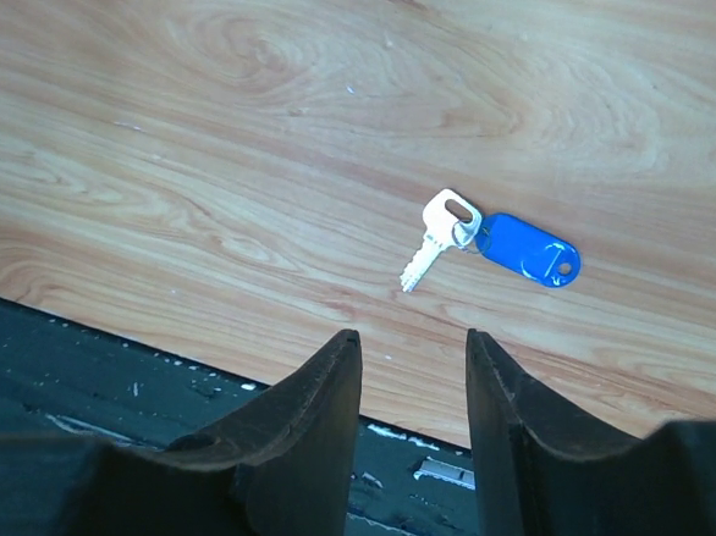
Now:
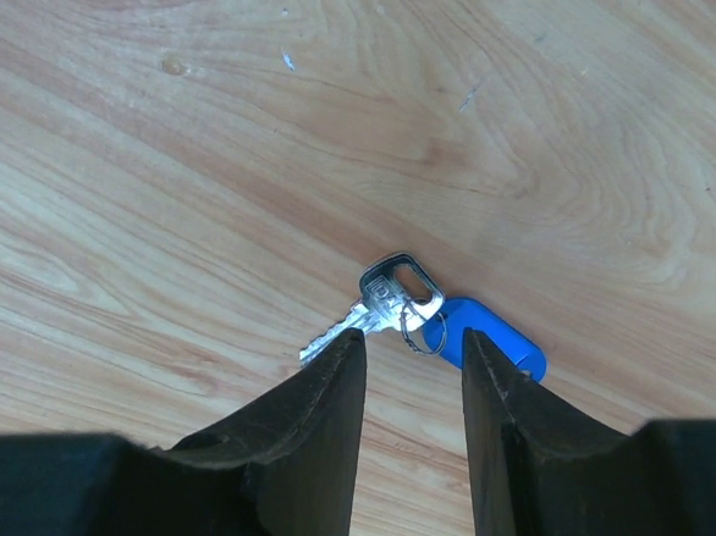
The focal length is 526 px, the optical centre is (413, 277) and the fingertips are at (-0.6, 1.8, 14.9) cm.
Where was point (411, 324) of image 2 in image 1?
[465, 240]
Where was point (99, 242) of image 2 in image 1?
[274, 225]
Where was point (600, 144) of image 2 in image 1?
[556, 80]
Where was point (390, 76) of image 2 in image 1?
[407, 80]
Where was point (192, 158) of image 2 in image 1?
[312, 160]
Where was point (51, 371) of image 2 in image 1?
[262, 317]
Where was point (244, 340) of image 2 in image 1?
[364, 274]
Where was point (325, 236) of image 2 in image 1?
[396, 190]
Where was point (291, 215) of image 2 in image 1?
[373, 182]
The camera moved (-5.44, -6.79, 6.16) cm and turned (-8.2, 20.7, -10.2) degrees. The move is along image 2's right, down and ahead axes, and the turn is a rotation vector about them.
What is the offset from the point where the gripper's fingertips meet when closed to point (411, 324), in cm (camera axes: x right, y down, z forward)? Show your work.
In image 1: (465, 240)
Lens distortion: small
With the camera's turn undone = (465, 240) rotated by (8.2, -20.7, 10.2) degrees = (285, 153)
Parallax in y = 153 - 324 = -171 px
Pixels from centre = 153 - 277 = -124 px
Depth = (focal length * move down - pixels from centre * move ahead) / parallax = (526 * (-6.79) - (-124) * 6.16) / (-171) = (-3571.54 - (-763.84)) / (-171) = -2807.7 / (-171) = 16.4 cm
Right of the camera = (x - centre x) * depth / focal length = (411 - 413) * 16.4 / 526 = -0.1 cm
Down from the camera = (y - centre y) * depth / focal length = (324 - 277) * 16.4 / 526 = 1.5 cm
Offset = (right, down, depth) - fingertips = (-0.1, 1.5, 16.4) - (-0.6, 1.8, 14.9) = (0.5, -0.3, 1.5) cm
Between the fingers? maybe
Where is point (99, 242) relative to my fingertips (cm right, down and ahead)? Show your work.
In image 1: (274, 225)
Lens distortion: small
With the camera's turn undone = (274, 225) rotated by (8.2, -20.7, 10.2) degrees = (53, 81)
Parallax in y = 81 - 242 = -161 px
Pixels from centre = 81 - 277 = -196 px
Depth = (focal length * move down - pixels from centre * move ahead) / parallax = (526 * (-6.79) - (-196) * 6.16) / (-161) = (-3571.54 - (-1207.36)) / (-161) = -2364.18 / (-161) = 14.7 cm
Right of the camera = (x - centre x) * depth / focal length = (99 - 413) * 14.7 / 526 = -8.8 cm
Down from the camera = (y - centre y) * depth / focal length = (242 - 277) * 14.7 / 526 = -1.0 cm
Offset = (right, down, depth) - fingertips = (-8.8, -1.0, 14.7) - (-0.6, 1.8, 14.9) = (-8.2, -2.8, -0.2) cm
Between the fingers? no
